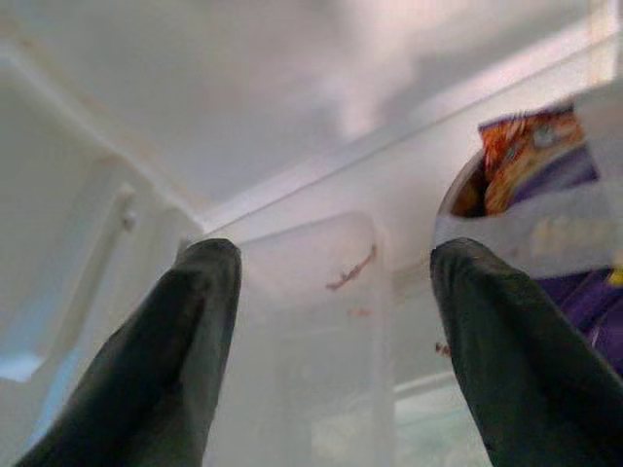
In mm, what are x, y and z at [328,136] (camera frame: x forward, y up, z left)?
(289, 70, -14)

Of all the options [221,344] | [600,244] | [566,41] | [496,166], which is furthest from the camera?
[566,41]

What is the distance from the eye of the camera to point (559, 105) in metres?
0.184

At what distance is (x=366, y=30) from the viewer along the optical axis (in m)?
0.234

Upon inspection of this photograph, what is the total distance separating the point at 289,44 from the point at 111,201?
0.556 ft

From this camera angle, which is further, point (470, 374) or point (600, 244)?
point (600, 244)

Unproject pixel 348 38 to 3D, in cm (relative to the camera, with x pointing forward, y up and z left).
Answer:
(23.7, 11.8, -2.4)

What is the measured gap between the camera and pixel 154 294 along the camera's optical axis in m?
0.069

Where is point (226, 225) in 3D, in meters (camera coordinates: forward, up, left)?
(0.339, 0.006, 0.072)

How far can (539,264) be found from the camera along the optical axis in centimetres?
13.8

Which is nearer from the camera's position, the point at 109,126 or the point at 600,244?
the point at 600,244

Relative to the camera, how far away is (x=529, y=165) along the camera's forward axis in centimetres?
16.9

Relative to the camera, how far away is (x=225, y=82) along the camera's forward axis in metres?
0.255

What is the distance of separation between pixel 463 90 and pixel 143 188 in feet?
0.820

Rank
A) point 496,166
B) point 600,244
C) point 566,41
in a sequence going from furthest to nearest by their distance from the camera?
point 566,41
point 496,166
point 600,244

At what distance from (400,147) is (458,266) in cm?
22.0

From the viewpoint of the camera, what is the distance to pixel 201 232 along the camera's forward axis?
34.9 centimetres

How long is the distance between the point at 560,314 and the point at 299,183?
0.259m

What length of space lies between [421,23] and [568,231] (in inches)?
6.28

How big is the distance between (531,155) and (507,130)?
23 millimetres

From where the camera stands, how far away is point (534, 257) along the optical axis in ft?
0.460

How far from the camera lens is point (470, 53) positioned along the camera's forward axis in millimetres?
250

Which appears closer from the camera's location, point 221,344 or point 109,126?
point 221,344
